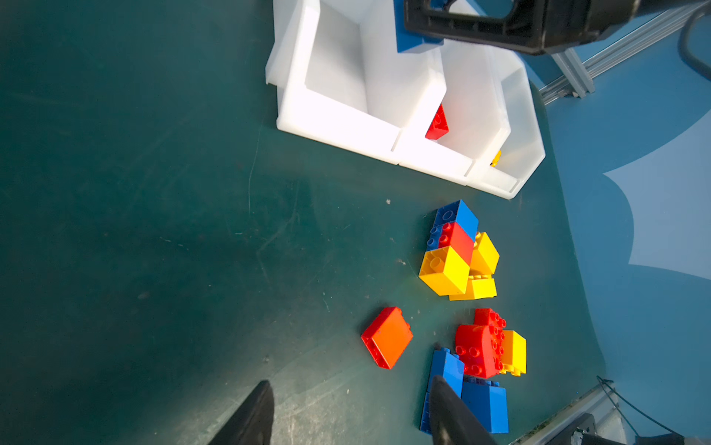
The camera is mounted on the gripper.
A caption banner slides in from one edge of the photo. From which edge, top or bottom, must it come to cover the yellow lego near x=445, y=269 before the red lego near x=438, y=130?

bottom

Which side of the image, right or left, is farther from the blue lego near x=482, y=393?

left

